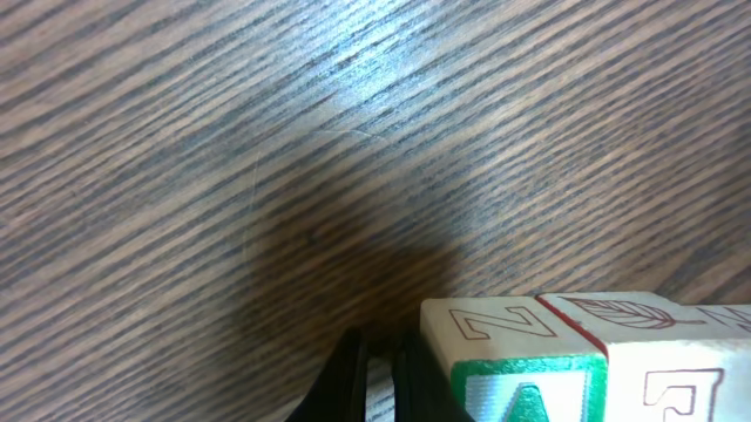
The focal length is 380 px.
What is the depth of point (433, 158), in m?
0.092
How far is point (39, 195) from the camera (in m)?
0.088
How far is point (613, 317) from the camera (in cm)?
8.2
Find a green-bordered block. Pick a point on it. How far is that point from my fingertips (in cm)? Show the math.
Where the fingertips would meet: pixel (373, 346), depth ≈ 9.5 cm
Green-bordered block: pixel (525, 369), depth ≈ 6.9 cm
Forward = object depth - fingertip depth = 6.9 - 9.5 = -2.6 cm
Right of the fingertips ≈ 2.8 cm
Down from the fingertips ≈ -0.5 cm
Distance = √(forward² + right² + down²) = √((-2.6)² + 2.8² + (-0.5)²) = 3.9 cm
